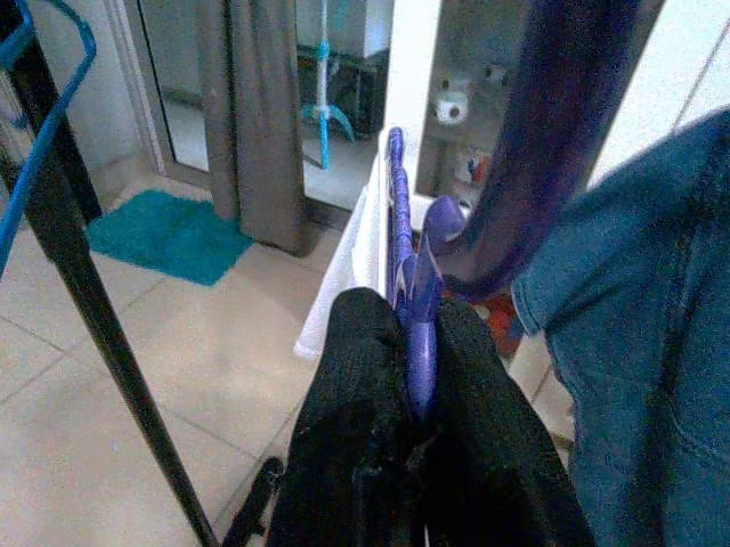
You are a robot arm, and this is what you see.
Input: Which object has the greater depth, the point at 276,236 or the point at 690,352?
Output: point at 276,236
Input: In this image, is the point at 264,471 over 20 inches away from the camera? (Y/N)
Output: Y.
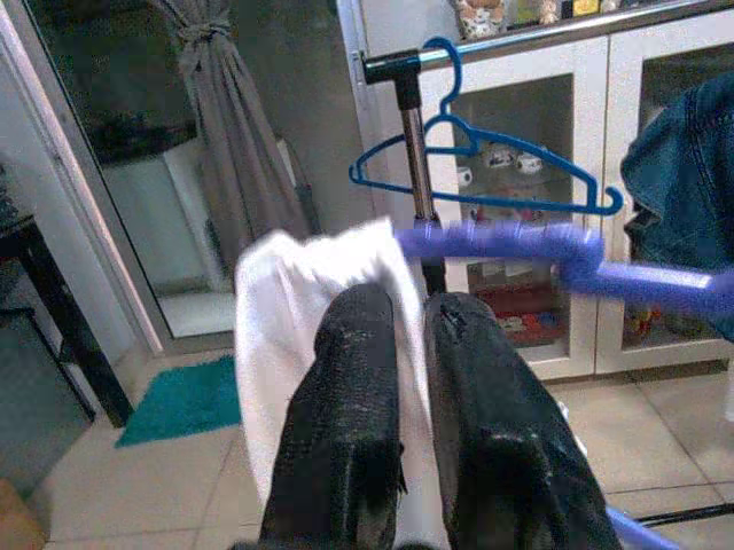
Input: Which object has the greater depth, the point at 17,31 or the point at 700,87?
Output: point at 17,31
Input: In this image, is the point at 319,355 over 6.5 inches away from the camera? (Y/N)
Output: N.
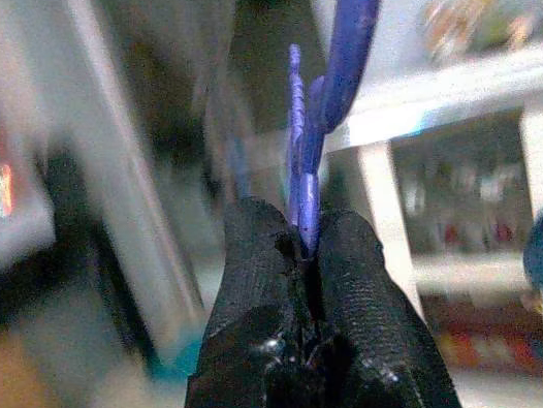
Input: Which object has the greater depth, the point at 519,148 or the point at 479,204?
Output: point at 479,204
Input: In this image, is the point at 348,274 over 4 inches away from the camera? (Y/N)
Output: N.
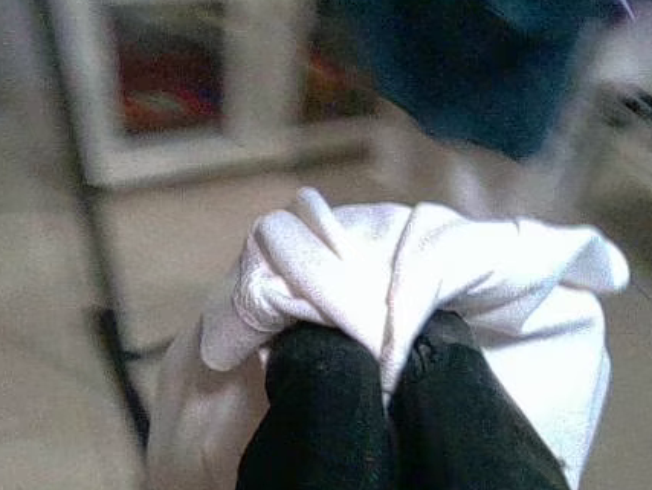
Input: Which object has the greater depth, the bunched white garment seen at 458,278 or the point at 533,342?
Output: point at 533,342
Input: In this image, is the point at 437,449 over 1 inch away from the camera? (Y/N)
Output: Y.
